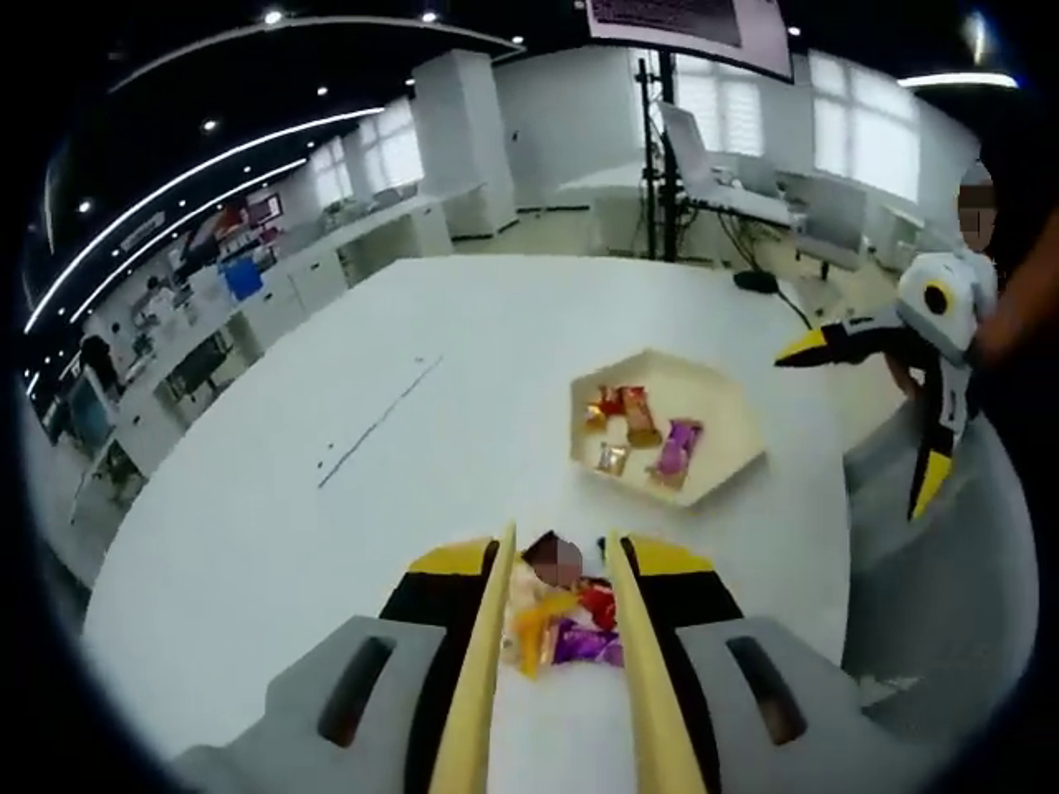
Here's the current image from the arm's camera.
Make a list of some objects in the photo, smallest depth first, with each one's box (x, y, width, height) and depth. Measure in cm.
- purple candy wrapper: [551, 619, 73, 48]; 20.1 cm
- yellow wrapped candy: [513, 591, 64, 87]; 21.4 cm
- red wrapped candy: [577, 581, 39, 51]; 23.1 cm
- purple candy wrapper: [647, 419, 56, 69]; 30.7 cm
- gold wrapped candy: [596, 442, 33, 34]; 33.1 cm
- beige hexagonal tray: [571, 349, 193, 159]; 33.6 cm
- gold wrapped candy: [584, 404, 23, 26]; 37.7 cm
- red wrapped candy: [594, 385, 31, 32]; 38.2 cm
- black computer mouse: [733, 270, 46, 24]; 59.5 cm

